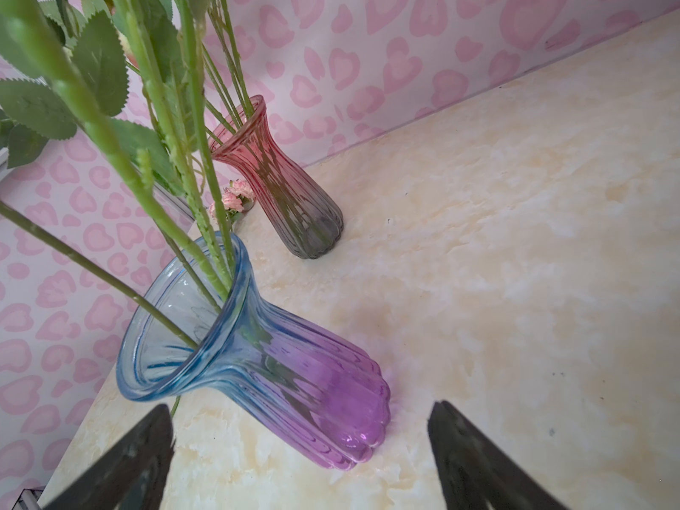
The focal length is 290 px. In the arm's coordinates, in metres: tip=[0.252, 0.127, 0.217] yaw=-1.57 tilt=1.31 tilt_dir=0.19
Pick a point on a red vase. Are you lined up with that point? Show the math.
Red vase: pixel (292, 189)
Going straight down, the gripper lands at: (454, 494)
Gap right in the image: about -0.071 m
Gap up in the image: about 0.307 m
Image right, in the arm's axes = (cos(yaw), sin(yaw)) = (cos(-1.57), sin(-1.57)) = (0.001, -1.000)
Image up, in the arm's axes = (-sin(yaw), cos(yaw)) = (1.000, 0.001)
Move = gap right * image right + gap up * image up = -0.071 * (0.001, -1.000) + 0.307 * (1.000, 0.001) = (0.307, 0.071) m
Target = tip + move = (0.252, 0.127) + (0.307, 0.071) = (0.559, 0.198) m
Length of the move = sqrt(0.307^2 + 0.071^2) = 0.315 m
Lined up (within 0.02 m)? 0.315 >= 0.02, so no
